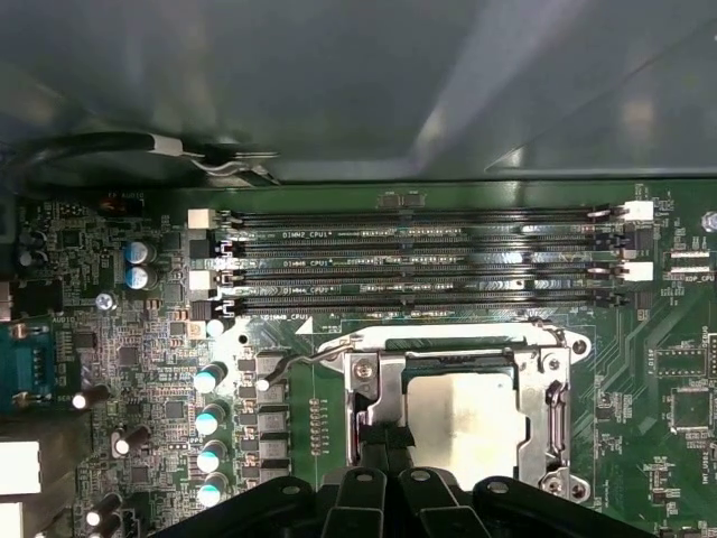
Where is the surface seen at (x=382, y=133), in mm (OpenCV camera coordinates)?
(6, -38, 119)

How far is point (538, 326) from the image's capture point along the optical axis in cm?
16.7

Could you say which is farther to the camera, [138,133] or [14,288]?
[14,288]

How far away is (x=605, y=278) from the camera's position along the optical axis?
6.34 inches

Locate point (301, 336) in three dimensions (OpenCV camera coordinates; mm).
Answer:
(-21, 23, 167)

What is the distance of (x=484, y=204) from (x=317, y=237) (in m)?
0.064

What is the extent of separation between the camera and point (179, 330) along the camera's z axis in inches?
6.51

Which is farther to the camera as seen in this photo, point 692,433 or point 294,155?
point 692,433

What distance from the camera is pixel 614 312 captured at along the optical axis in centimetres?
17.0

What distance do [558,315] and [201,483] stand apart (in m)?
0.151

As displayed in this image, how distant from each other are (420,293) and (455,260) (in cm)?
1.8

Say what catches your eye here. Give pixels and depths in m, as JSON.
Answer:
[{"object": "cpu", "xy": [462, 420], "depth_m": 0.162}, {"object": "motherboard", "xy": [661, 325], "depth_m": 0.170}]

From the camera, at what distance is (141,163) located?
13.1 centimetres

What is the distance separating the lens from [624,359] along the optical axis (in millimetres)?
170

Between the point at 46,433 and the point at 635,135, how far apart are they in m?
0.196

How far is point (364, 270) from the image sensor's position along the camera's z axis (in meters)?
0.166

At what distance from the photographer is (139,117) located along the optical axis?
0.340 ft

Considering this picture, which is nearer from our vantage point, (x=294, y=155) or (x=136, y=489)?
(x=294, y=155)
